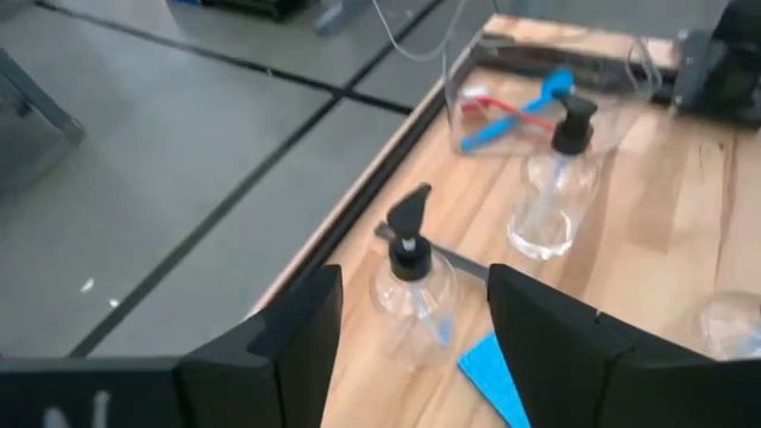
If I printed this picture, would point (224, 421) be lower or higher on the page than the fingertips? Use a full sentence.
Point (224, 421) is lower in the picture.
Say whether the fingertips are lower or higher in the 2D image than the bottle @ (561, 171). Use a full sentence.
The fingertips are lower in the 2D image.
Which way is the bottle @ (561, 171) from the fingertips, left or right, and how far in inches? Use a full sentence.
Seen from the wrist camera, the bottle @ (561, 171) is offset from the fingertips by 5.9 inches to the right.
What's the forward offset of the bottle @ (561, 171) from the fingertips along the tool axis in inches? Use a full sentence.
Looking down the gripper's axis, the fingertips are behind the bottle @ (561, 171) by 9.7 inches.
